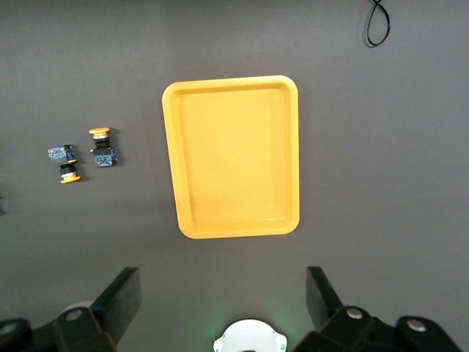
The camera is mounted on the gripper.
Q1. Planning a pinch grasp: is the yellow tray narrower than the 40 cm finger gap? Write 1 for yes and 0 for no.
A1. 1

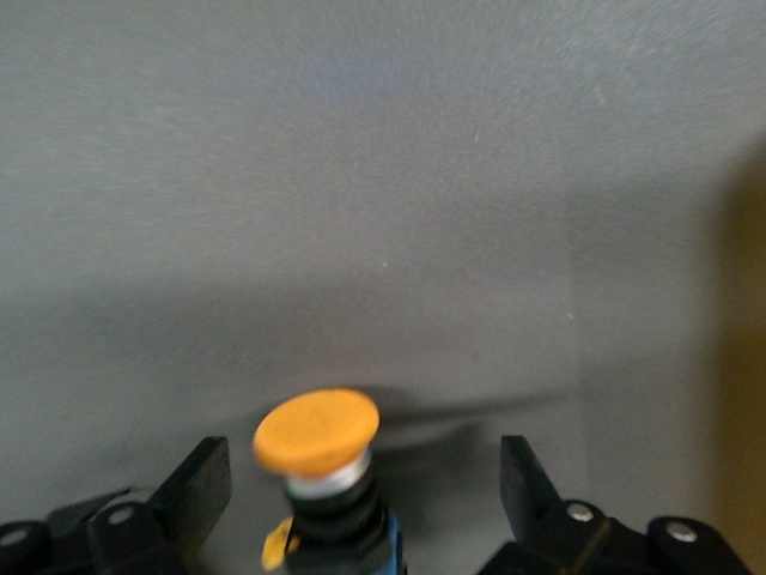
Q2. Planning a pinch grasp: is the yellow button at pixel <320, 430> narrower than the 2 cm finger gap? Write 1 for yes and 0 for no.
A2. 0

